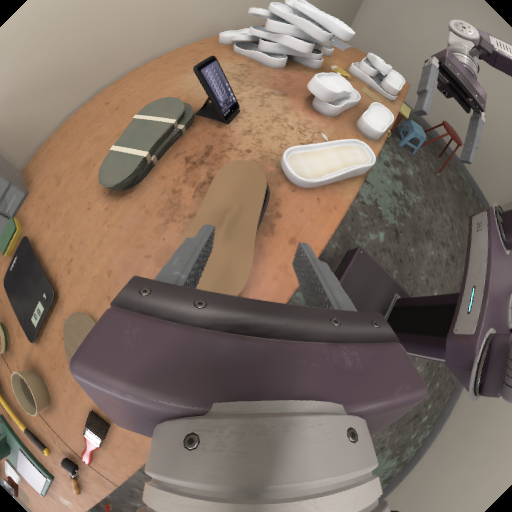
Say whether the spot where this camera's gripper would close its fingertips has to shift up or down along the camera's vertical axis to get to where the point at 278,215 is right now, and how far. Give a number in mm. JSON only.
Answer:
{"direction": "up", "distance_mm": 67}

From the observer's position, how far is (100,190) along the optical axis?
346 mm

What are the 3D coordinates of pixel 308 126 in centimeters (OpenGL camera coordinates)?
(13.5, 33.2, -44.7)

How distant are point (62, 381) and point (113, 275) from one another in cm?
29.6

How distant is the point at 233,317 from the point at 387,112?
846mm

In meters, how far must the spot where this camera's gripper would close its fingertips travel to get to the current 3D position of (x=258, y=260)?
0.17

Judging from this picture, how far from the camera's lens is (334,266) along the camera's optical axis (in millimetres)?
991

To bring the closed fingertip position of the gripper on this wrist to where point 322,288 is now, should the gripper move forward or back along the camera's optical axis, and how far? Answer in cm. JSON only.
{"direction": "back", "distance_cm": 6.7}

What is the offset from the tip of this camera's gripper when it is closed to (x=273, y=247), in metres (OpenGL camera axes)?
(0.032, 0.006, -0.181)

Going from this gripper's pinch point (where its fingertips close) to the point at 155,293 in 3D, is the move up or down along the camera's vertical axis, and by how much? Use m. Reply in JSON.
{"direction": "down", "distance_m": 0.022}

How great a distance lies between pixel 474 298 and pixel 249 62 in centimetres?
92.2

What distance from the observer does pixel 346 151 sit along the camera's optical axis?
1.326 feet

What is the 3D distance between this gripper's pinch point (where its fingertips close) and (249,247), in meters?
0.13

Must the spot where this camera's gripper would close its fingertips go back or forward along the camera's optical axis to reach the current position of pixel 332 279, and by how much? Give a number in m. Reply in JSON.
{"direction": "back", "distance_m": 0.058}

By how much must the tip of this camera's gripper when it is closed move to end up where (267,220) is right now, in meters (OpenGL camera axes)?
(0.022, 0.056, -0.190)

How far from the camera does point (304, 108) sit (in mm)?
464

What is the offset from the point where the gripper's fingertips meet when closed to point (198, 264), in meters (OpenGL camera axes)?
(-0.035, -0.014, 0.062)

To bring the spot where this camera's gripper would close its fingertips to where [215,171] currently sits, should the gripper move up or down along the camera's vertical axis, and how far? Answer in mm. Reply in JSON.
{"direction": "up", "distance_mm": 160}

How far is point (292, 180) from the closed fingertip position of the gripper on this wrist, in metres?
0.26

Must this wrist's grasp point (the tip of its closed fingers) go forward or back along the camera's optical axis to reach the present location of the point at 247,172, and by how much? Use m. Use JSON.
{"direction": "forward", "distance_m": 0.171}
